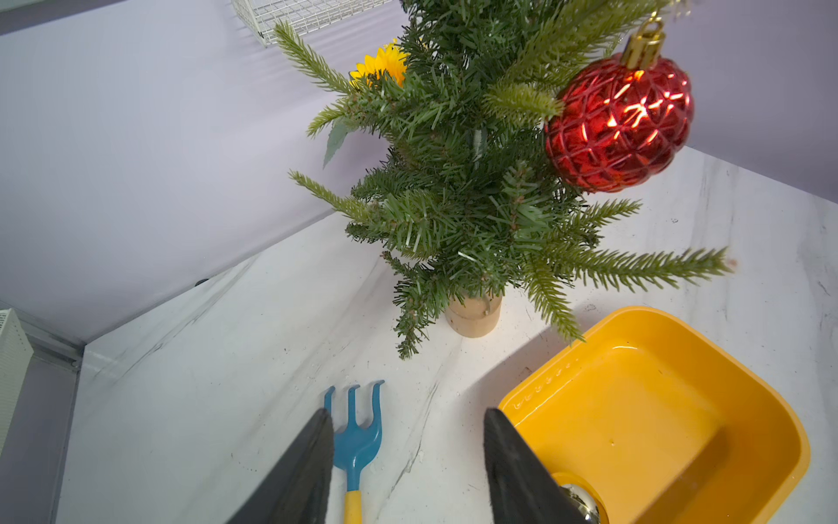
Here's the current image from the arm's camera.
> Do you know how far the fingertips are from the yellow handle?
Around 27.6 cm.
